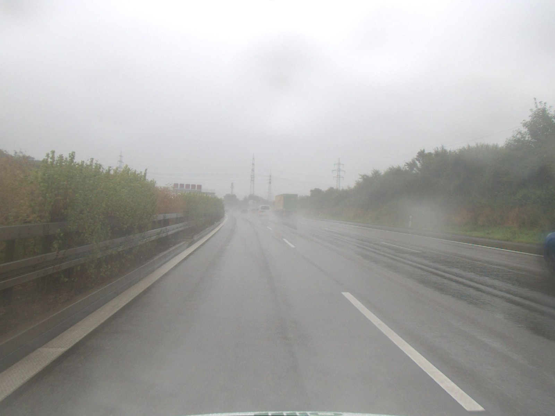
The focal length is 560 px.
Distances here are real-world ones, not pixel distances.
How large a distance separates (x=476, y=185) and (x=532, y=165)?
9.84m

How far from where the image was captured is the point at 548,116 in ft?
135

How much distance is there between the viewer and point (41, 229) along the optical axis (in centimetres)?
881

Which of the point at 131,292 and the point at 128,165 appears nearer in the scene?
the point at 131,292

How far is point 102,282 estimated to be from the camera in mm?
10098

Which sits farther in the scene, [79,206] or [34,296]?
[79,206]

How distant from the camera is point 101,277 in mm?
10240

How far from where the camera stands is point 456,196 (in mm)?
51719

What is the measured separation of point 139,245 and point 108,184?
11.1 feet

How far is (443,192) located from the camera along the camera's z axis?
5844cm

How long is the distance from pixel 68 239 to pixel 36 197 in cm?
127

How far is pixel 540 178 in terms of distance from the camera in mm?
39871

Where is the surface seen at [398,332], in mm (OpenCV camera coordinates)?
(1490, 1463, 6929)

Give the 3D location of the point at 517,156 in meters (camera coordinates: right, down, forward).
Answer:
(18.44, -3.76, 43.36)

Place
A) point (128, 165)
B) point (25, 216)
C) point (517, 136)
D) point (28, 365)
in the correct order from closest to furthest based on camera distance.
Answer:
point (28, 365), point (25, 216), point (128, 165), point (517, 136)

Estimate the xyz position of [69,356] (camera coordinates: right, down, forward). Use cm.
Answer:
(-216, 147, 578)

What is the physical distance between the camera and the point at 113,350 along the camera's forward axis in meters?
5.81

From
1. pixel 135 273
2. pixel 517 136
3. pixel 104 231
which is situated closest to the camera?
pixel 104 231

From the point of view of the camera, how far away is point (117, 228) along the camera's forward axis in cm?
1217

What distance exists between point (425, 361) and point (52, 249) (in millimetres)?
6564

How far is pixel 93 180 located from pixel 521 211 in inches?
1267

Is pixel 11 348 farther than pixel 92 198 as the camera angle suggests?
No

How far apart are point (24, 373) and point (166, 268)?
8.75 meters
